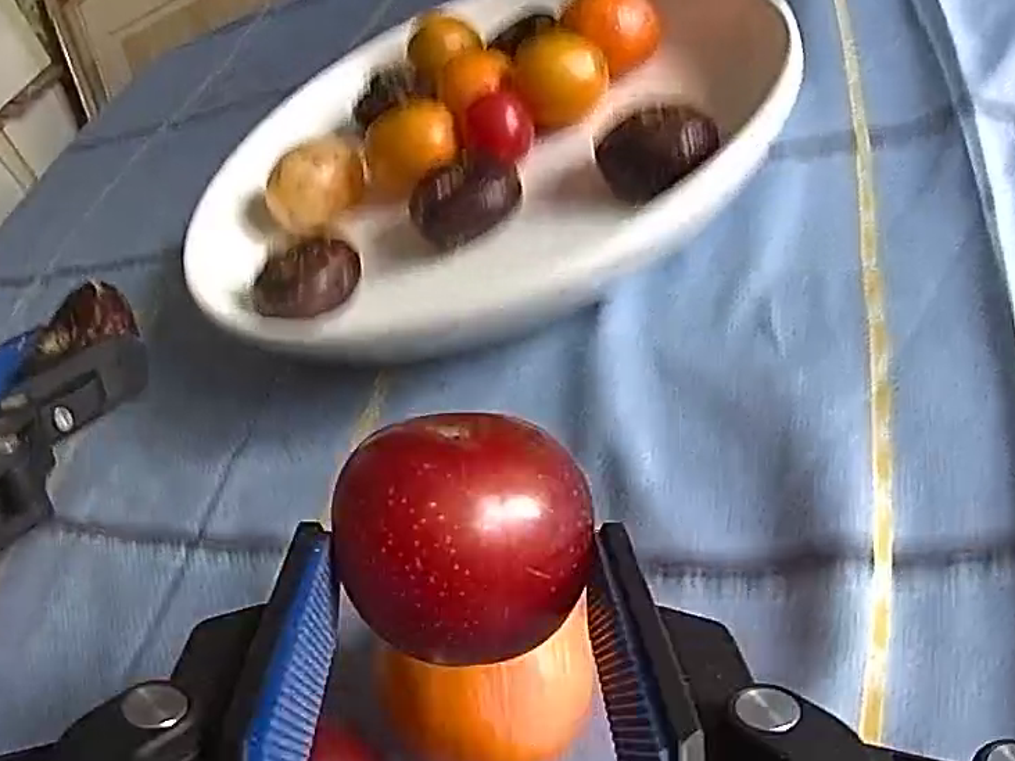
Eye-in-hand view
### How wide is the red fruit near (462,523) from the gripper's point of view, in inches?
About 1.5 in.

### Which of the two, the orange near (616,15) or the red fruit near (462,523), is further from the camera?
The orange.

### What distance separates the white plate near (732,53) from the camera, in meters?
About 0.315 m.

